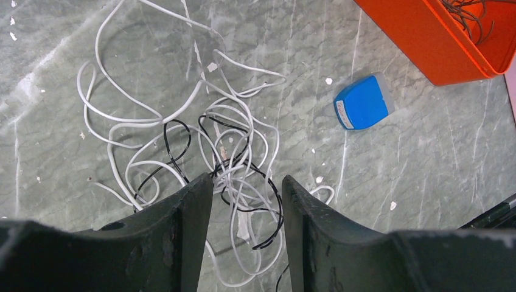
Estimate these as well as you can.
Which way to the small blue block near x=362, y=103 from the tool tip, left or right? right
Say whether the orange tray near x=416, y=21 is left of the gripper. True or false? false
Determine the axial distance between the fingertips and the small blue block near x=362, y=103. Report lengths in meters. 0.106 m
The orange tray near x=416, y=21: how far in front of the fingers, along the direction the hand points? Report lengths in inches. 6.5 in
